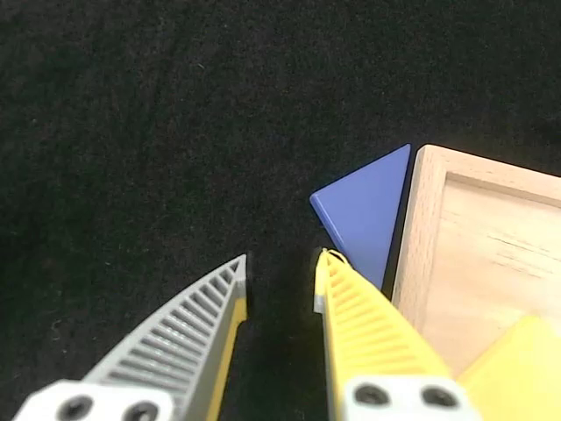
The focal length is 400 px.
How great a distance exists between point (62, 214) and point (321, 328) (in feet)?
0.35

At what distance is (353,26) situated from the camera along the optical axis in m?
0.18

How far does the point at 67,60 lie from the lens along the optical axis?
165 millimetres

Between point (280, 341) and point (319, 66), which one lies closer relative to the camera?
point (280, 341)

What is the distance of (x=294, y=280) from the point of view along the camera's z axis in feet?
0.50

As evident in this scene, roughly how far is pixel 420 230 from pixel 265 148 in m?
0.07

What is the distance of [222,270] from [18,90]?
116 millimetres

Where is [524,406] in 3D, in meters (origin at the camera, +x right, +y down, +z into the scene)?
(0.088, 0.070, 0.138)

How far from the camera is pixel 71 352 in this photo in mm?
140

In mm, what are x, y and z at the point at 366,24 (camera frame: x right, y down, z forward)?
(44, -82, 182)

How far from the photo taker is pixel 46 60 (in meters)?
0.17

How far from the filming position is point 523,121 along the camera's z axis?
0.583 ft

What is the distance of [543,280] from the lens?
0.529 feet

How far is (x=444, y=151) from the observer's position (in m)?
0.17

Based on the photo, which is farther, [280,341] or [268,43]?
[268,43]

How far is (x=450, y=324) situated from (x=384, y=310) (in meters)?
0.07

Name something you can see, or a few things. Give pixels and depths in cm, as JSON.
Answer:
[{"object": "violet-blue triangle", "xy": [367, 211], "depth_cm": 15.5}]
